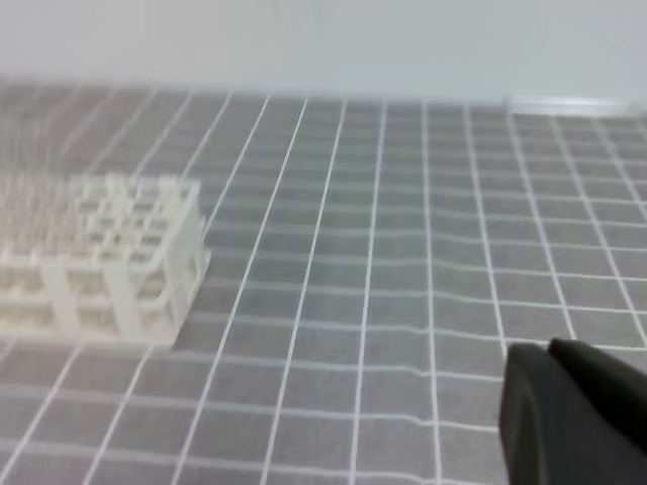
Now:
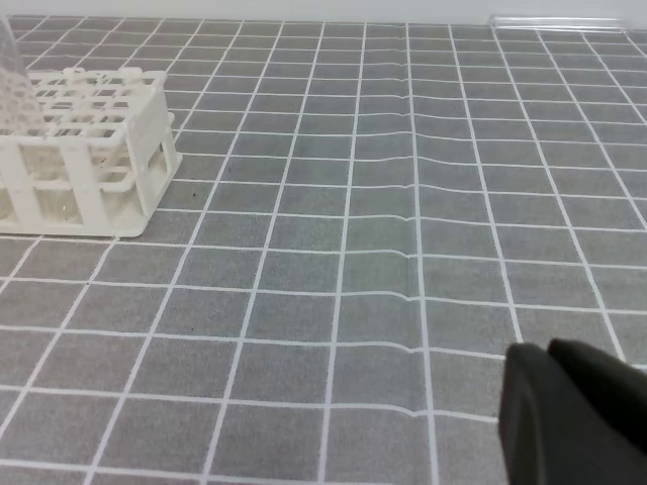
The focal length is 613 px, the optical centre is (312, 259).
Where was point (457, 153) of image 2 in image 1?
[470, 257]
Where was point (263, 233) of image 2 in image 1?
[286, 346]
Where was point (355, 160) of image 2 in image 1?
[372, 263]
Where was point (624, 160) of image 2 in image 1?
[629, 270]
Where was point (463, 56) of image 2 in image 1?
[477, 143]
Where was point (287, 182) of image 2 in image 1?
[308, 288]
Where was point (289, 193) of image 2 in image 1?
[310, 300]
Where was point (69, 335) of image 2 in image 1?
[108, 457]
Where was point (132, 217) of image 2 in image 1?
[165, 328]
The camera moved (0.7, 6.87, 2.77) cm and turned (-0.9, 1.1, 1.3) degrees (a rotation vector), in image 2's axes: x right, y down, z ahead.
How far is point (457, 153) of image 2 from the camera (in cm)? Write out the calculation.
In image 1: (470, 257)
Lens distortion: small
Without the rotation = (470, 257) rotated by (0.9, -1.1, -1.3) degrees = (457, 244)
Disparity in y = 244 - 153 = 91 px
Pixels from centre = 244 - 259 = -15 px
Depth = (focal length * move down - pixels from centre * move ahead) / disparity = (613 * 6.87 - (-15) * 2.77) / 91 = (4211.31 - (-41.55)) / 91 = 4252.86 / 91 = 46.7 cm
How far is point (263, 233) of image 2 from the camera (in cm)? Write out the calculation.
In image 1: (286, 346)
Lens distortion: small
Without the rotation = (286, 346) rotated by (0.9, -1.1, -1.3) degrees = (276, 337)
Disparity in y = 337 - 233 = 104 px
Pixels from centre = 337 - 259 = 78 px
Depth = (focal length * move down - pixels from centre * move ahead) / disparity = (613 * 6.87 - 78 * 2.77) / 104 = (4211.31 - 216.06) / 104 = 3995.25 / 104 = 38.4 cm
